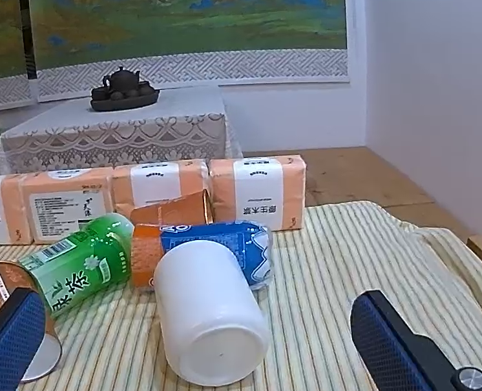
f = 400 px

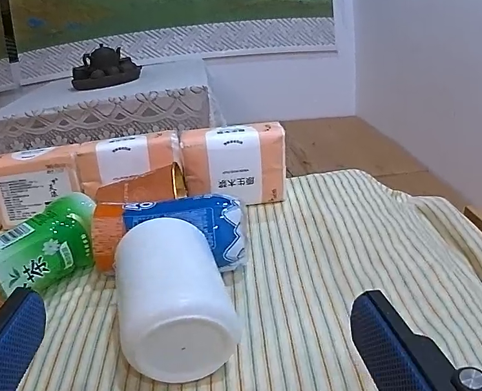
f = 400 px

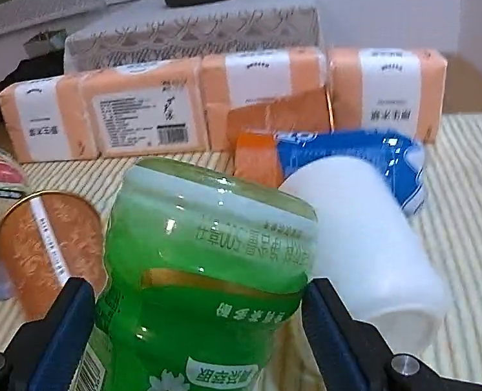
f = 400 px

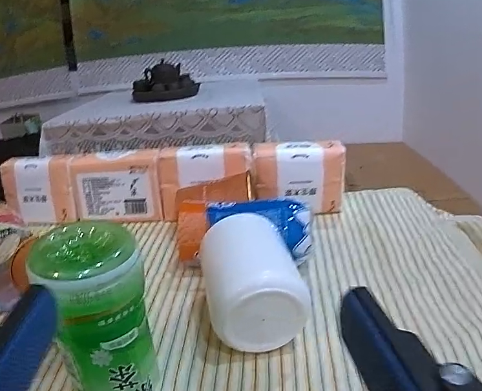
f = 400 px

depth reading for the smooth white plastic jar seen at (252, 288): 25.5 cm
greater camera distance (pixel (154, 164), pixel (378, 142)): pixel (378, 142)
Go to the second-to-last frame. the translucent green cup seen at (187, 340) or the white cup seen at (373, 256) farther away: the white cup
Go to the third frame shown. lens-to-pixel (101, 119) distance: 36.4 cm
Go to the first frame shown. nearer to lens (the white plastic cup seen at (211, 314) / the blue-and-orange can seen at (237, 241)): the white plastic cup
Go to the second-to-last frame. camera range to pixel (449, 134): 36.2 cm
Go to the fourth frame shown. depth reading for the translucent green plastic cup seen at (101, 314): 19.2 cm
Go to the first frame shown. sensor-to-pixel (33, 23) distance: 155.7 cm
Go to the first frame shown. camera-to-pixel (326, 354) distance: 29.3 cm
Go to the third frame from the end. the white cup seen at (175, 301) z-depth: 21.1 cm
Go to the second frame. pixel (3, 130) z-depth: 102.4 cm
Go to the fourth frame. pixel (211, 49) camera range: 173.5 cm
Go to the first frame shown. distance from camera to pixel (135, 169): 45.3 cm
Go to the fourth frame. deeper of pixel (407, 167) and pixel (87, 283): pixel (407, 167)
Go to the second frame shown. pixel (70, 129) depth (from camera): 105.8 cm
